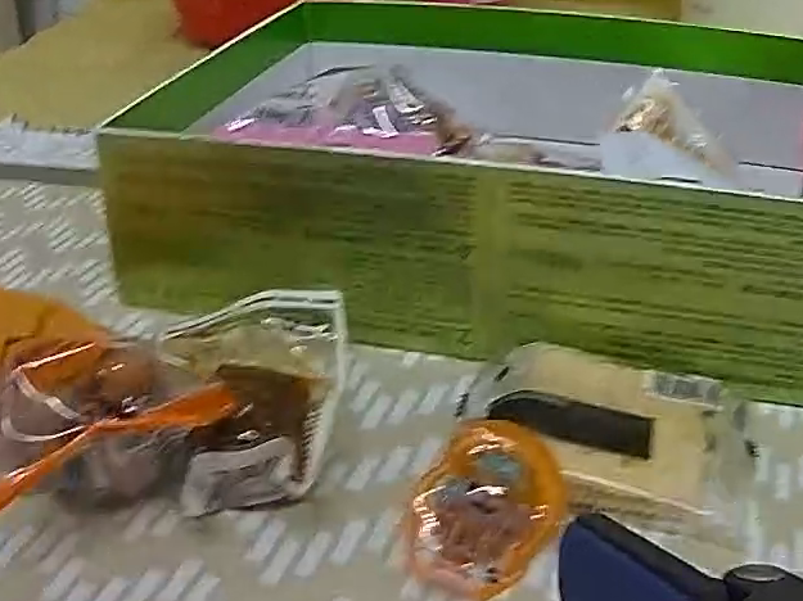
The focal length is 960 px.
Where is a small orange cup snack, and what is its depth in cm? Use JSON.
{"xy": [488, 505], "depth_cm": 23.4}
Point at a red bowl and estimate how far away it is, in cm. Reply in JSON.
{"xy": [217, 1], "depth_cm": 66.7}
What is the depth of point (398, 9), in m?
0.484
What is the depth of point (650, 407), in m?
0.264
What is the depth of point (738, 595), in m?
0.088
